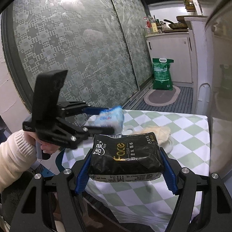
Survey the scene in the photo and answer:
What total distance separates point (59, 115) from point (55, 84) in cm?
5.9

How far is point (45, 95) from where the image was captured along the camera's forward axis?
0.435 feet

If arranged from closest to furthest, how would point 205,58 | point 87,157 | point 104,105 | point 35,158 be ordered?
point 87,157 → point 35,158 → point 205,58 → point 104,105

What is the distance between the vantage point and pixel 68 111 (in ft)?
0.698

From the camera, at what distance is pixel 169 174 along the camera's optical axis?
0.230 ft

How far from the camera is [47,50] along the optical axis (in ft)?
1.431

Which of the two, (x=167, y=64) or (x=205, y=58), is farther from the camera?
(x=167, y=64)

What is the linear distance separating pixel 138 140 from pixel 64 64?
0.633m

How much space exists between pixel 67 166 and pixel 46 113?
0.499ft

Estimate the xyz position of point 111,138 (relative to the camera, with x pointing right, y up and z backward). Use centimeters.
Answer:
(-0.5, -2.5, -12.1)

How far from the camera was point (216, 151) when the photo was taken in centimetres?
10.3

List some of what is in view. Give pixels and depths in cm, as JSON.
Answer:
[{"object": "black tissue pack", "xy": [126, 157], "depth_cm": 9.3}]

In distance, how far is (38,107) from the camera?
0.137 m

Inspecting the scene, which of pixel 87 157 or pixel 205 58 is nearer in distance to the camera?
pixel 87 157

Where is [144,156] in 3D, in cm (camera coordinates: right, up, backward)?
(2.5, -3.6, -9.1)

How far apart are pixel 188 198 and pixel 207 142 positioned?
15.6 centimetres

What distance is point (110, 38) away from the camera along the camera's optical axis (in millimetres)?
742

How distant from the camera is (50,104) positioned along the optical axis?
0.513 feet
